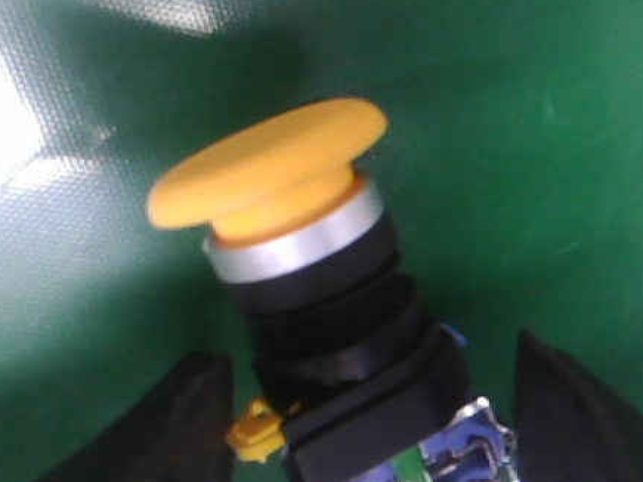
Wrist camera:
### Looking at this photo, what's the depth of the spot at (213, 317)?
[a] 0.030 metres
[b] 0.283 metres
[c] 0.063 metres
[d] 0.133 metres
d

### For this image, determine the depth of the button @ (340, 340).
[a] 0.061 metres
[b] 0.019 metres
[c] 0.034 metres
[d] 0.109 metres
d

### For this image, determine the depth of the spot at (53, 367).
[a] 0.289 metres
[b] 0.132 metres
b

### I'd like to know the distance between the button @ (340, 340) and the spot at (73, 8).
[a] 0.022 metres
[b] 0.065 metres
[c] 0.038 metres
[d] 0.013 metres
b

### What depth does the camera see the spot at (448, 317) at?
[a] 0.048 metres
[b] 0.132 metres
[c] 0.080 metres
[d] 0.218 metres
b

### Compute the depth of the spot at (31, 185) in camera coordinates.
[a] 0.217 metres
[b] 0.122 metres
b

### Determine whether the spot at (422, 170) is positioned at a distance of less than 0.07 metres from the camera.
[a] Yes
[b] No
b

